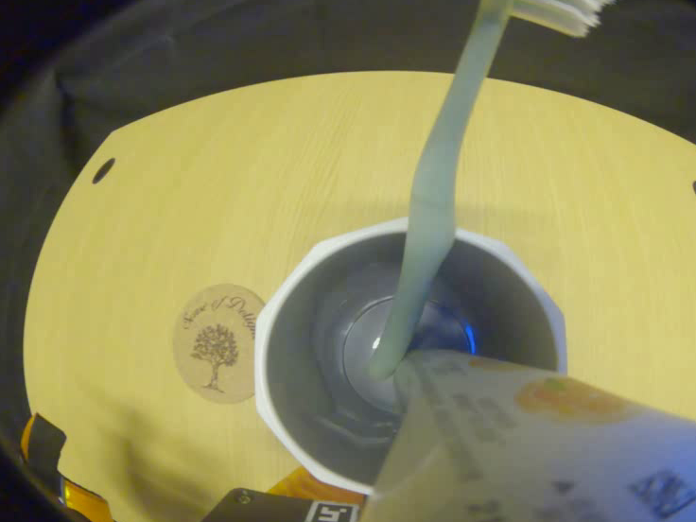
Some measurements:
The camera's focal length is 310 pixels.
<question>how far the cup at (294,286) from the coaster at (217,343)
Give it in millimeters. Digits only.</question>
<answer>152</answer>
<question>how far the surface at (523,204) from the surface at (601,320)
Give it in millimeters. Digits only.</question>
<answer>110</answer>
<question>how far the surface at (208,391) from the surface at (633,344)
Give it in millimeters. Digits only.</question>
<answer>300</answer>
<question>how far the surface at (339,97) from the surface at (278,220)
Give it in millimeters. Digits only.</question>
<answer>178</answer>
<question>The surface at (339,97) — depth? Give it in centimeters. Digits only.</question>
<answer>28.3</answer>
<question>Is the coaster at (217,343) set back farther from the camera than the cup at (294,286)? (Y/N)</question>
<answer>Y.</answer>
